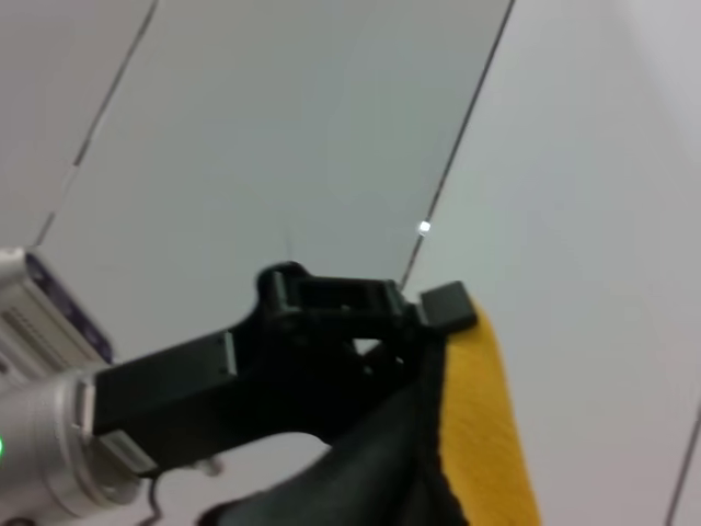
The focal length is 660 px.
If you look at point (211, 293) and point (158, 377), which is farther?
point (211, 293)

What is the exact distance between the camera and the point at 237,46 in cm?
68.3

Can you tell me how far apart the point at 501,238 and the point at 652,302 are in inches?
7.52

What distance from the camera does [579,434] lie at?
594 millimetres

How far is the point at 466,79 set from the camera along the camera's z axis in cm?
85.2

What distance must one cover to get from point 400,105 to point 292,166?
0.16m

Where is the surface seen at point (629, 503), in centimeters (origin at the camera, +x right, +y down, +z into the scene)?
(22.2, 19.6, 54.8)

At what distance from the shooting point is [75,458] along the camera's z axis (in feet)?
0.79

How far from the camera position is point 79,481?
24.3cm

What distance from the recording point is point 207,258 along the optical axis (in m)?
0.69

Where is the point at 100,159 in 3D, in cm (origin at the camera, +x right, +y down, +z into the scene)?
(-24.0, -9.8, 62.4)

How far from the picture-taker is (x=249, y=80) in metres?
0.69

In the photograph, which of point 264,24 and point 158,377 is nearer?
point 158,377

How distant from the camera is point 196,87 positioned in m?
0.67

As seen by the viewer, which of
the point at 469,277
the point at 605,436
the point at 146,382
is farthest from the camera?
the point at 469,277

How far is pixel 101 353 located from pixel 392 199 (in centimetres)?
51.9

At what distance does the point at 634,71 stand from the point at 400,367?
1.838ft

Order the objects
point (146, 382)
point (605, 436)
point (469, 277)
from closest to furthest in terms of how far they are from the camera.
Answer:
point (146, 382), point (605, 436), point (469, 277)

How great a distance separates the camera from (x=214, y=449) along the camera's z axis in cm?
26.0

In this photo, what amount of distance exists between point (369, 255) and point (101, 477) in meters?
0.57

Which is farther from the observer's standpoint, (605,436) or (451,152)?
(451,152)

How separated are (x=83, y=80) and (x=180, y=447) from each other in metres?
0.46

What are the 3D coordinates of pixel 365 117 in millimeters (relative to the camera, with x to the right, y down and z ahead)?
(9, -172, 776)
